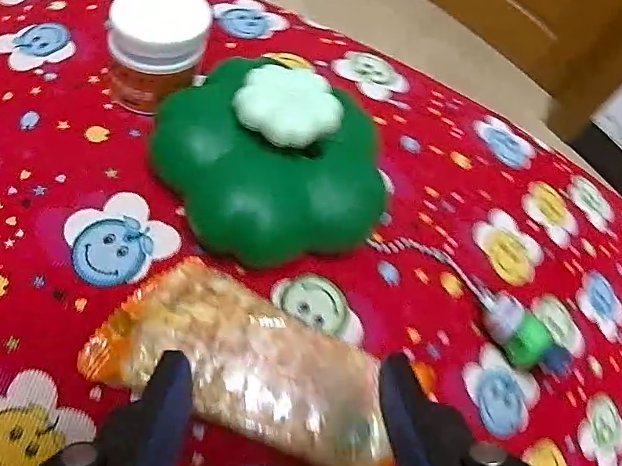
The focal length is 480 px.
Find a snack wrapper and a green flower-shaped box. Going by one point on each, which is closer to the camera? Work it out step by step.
Snack wrapper: pixel (277, 381), depth ≈ 13.5 cm
Green flower-shaped box: pixel (264, 204), depth ≈ 16.2 cm
Comparison: 13.5 < 16.2
Closer: snack wrapper
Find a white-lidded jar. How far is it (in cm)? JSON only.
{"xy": [160, 23], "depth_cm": 16.4}
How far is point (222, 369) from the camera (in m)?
0.134
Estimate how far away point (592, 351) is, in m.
0.204
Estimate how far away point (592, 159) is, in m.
1.323
